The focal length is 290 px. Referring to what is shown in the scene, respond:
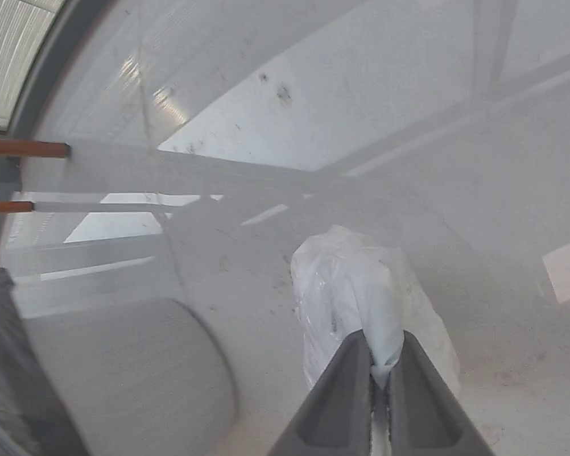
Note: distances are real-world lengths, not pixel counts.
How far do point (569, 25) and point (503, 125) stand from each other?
8.4 cm

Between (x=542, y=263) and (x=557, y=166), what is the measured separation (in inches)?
2.29

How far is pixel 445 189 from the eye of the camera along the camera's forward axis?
157 millimetres

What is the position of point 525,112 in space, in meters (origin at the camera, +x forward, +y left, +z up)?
(0.123, -0.135, 0.065)

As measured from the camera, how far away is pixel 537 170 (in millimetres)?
123

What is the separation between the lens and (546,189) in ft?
0.398

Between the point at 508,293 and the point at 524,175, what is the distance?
71 mm

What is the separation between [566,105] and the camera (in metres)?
0.107

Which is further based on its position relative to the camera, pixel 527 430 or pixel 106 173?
pixel 106 173

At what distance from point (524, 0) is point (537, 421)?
0.928ft

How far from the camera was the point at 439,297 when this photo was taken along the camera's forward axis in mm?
163

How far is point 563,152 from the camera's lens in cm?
11.3

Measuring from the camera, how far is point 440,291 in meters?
0.163

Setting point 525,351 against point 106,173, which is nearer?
point 525,351

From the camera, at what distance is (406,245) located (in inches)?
6.86

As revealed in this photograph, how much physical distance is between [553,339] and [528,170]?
0.105 metres

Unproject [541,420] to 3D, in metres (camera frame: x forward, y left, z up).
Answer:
(0.129, -0.152, -0.137)

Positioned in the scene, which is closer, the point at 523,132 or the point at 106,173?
the point at 523,132

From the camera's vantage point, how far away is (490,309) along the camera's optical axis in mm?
145

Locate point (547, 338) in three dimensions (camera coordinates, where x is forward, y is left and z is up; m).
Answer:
(0.126, -0.147, -0.073)

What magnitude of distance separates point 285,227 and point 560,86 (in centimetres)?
21.1
